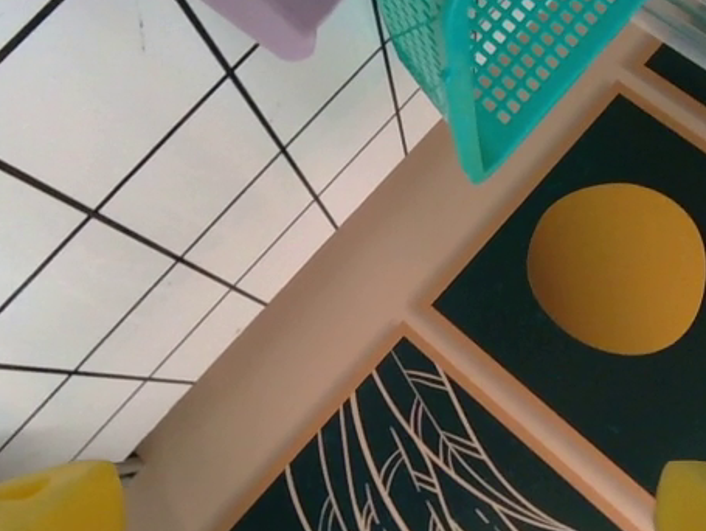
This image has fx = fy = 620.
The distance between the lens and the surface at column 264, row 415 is 63.4cm.
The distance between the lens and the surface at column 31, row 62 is 23.1cm.
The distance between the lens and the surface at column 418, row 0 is 26.4cm.
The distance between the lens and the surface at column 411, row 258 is 64.7cm.
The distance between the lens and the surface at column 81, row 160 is 28.4cm.
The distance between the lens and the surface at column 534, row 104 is 43.5cm.
